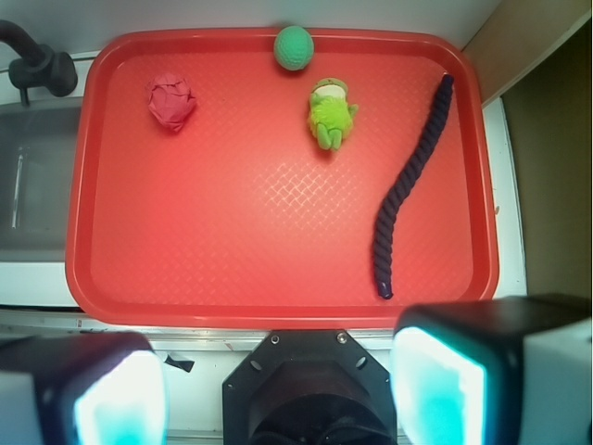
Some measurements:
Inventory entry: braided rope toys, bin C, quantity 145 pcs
How far is point (98, 262) from where the picture was taken? Roughly is fine. Spell it out. Eleven inches.
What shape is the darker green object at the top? round
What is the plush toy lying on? tray
how far between the green ball located at (294, 47) and the red crumpled ball located at (170, 99)
Roughly is fine. Spell it out. Five inches.
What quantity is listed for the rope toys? 145 pcs
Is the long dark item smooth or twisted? twisted
Looking at this photo, what's the depth of the green ball located at (294, 47)? Roughly is fine. Spell it out. Ten inches.
